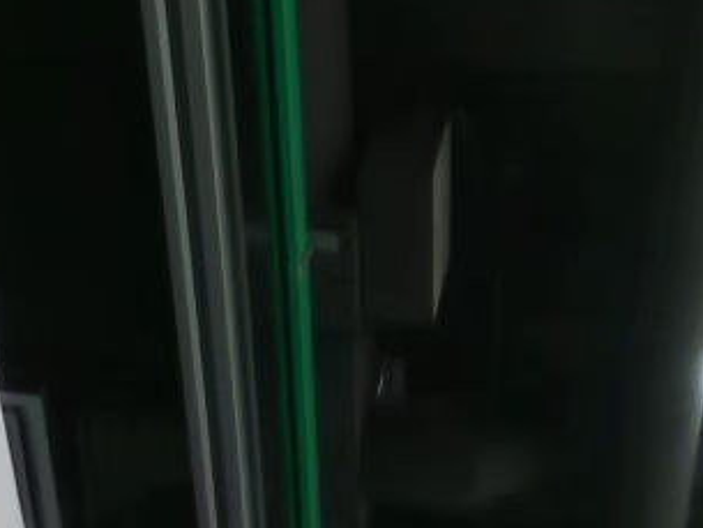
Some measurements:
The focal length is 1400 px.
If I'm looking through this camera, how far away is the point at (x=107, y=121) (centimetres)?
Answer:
I'd estimate 262.5 cm.
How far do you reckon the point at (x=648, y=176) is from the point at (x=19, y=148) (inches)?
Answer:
The distance is about 48.1 in.
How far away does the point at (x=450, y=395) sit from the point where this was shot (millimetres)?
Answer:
Looks like 3183 mm.
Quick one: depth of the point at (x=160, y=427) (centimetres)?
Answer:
It's about 302.8 cm away.
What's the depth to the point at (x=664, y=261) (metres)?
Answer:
It's roughly 2.828 m from the lens.
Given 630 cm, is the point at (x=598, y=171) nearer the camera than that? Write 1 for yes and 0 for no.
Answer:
1
